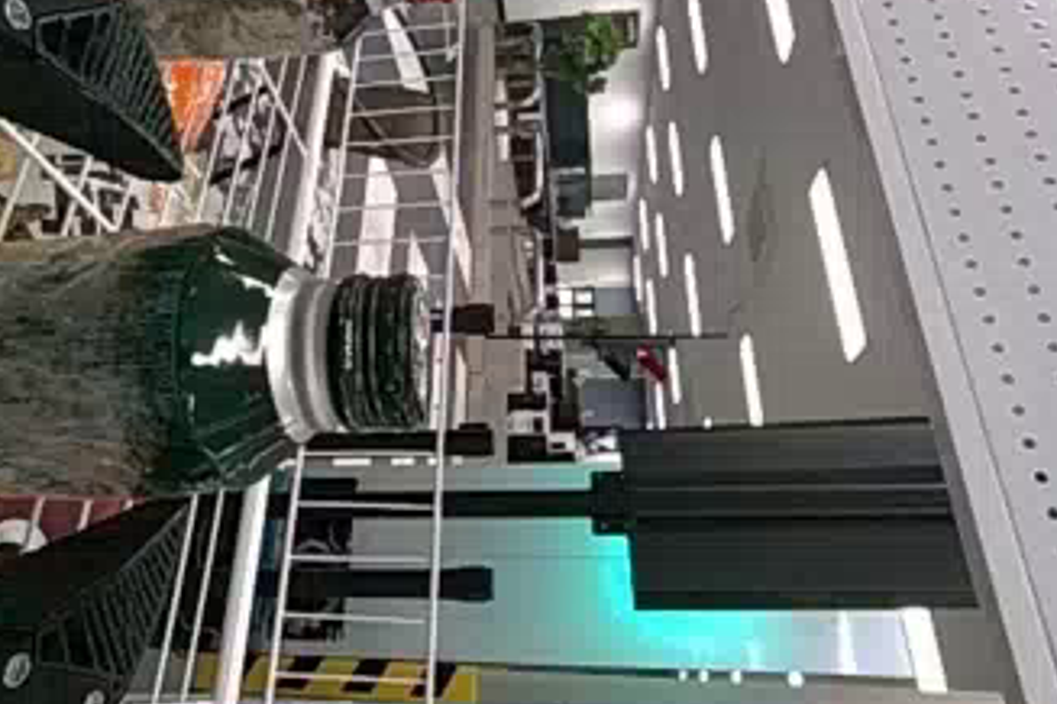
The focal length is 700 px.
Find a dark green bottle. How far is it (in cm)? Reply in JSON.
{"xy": [121, 363], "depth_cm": 14.3}
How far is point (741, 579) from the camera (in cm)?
120.4
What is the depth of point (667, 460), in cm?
124.7
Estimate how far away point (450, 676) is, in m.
1.738
